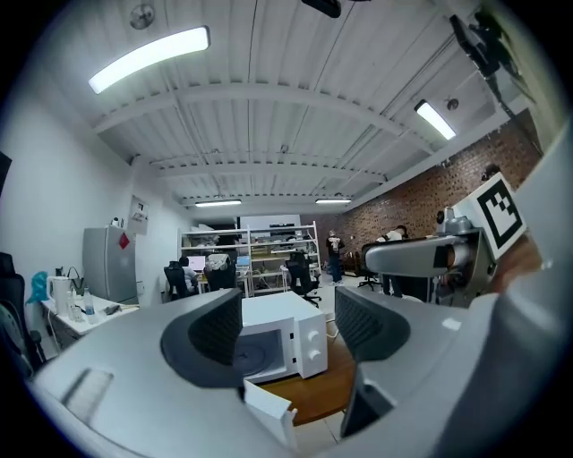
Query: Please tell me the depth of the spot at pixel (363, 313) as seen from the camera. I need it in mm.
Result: approx. 57 millimeters
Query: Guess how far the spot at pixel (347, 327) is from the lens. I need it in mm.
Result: approx. 69 millimeters
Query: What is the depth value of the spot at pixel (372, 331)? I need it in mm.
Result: approx. 50 millimeters
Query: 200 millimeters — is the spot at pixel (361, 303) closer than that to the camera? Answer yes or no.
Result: yes
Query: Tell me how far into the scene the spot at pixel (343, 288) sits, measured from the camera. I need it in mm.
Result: approx. 82 millimeters
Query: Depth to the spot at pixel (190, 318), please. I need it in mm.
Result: approx. 43 millimeters
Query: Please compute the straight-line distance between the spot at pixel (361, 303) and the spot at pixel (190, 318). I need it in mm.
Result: approx. 82 millimeters
